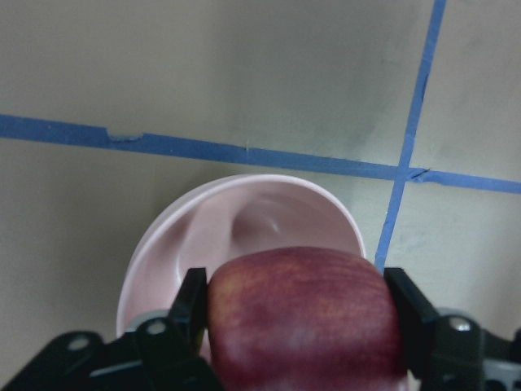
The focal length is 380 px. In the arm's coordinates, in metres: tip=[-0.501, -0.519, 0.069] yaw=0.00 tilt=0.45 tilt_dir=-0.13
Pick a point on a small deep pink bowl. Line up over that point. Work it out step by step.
Small deep pink bowl: pixel (236, 216)
Where the gripper would land: (294, 286)
Gap right in the image ≈ 0.001 m
Gap up in the image ≈ 0.010 m
Image right, in the arm's axes = (cos(yaw), sin(yaw)) = (cos(0.00), sin(0.00)) = (1.000, 0.000)
Image up, in the arm's axes = (-sin(yaw), cos(yaw)) = (0.000, 1.000)
Move = gap right × image right + gap up × image up = 0.001 × (1.000, 0.000) + 0.010 × (0.000, 1.000) = (0.001, 0.010) m
New position = tip + move = (-0.501, -0.519) + (0.001, 0.010) = (-0.500, -0.509) m
Length of the move = √(0.001² + 0.010²) = 0.010 m
Lined up before moving (within 0.02 m)? 0.010 < 0.02, so yes
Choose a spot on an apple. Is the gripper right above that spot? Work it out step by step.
Apple: pixel (303, 318)
Where the gripper would land: (294, 286)
Gap right in the image ≈ -0.016 m, ignoring height (the point only appears right of the landing spot because of the viewpoint)
Gap up in the image ≈ 0.010 m, ignoring height (the point only appears below the landing spot because of the viewpoint)
Image right, in the arm's axes = (cos(yaw), sin(yaw)) = (cos(0.00), sin(0.00)) = (1.000, 0.000)
Image up, in the arm's axes = (-sin(yaw), cos(yaw)) = (0.000, 1.000)
Move = gap right × image right + gap up × image up = -0.016 × (1.000, 0.000) + 0.010 × (0.000, 1.000) = (-0.016, 0.010) m
New position = tip + move = (-0.501, -0.519) + (-0.016, 0.010) = (-0.517, -0.509) m
Length of the move = √((-0.016)² + 0.010²) = 0.019 m
Lined up (within 0.02 m)? 0.019 < 0.02, so yes
